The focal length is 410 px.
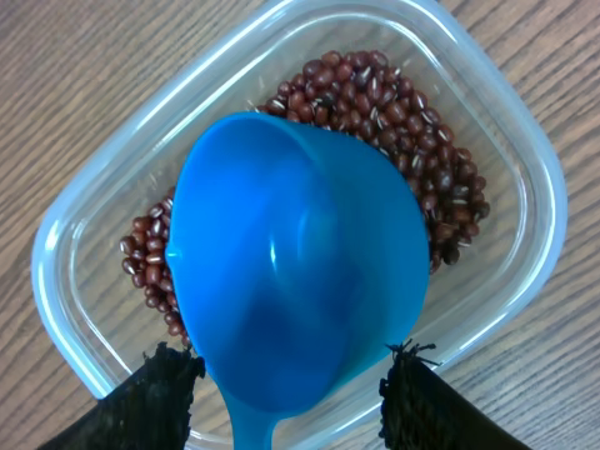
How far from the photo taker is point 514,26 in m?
0.173

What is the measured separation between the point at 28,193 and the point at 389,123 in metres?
0.185

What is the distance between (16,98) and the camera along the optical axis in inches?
7.87

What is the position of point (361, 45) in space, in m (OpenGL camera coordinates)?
(0.021, 0.061, -0.137)

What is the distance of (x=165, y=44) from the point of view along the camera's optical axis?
0.621 ft

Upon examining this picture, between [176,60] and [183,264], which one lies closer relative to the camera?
[183,264]

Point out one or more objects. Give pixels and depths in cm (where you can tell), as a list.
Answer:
- blue scoop [291,264]: 15.0 cm
- clear tub [498,150]

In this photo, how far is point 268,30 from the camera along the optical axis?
0.116 m

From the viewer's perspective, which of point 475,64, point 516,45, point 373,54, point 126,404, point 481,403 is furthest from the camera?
point 481,403

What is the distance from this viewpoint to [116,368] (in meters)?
0.141

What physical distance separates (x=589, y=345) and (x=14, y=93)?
303mm

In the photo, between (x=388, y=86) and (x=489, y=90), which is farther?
(x=388, y=86)

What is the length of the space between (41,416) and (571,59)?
32.1 centimetres

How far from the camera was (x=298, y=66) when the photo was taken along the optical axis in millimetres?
143

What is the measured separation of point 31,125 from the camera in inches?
7.93

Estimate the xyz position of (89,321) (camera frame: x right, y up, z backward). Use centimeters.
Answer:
(-11.1, -5.1, -21.1)

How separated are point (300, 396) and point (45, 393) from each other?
0.179 meters

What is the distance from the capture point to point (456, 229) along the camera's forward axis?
145mm
